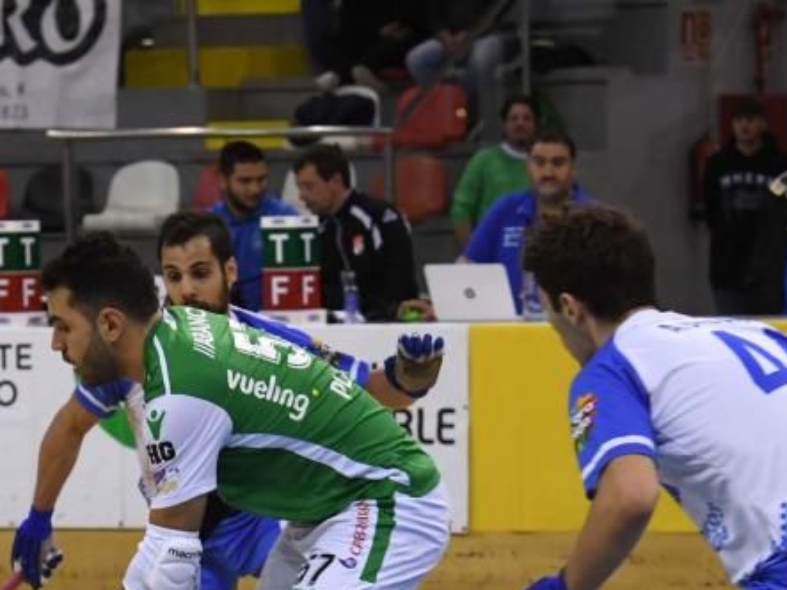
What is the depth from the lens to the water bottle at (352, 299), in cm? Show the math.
Edges: (343, 270), (352, 323)
Actual span across the view ≈ 29.2 cm
Span in the image = √((352 − 343)² + (323 − 270)²) = 54 px
Focal length ≈ 3130 px
Depth = focal length × actual span / span in the image = 3130 × 29.2 / 54 = 1692.5 cm
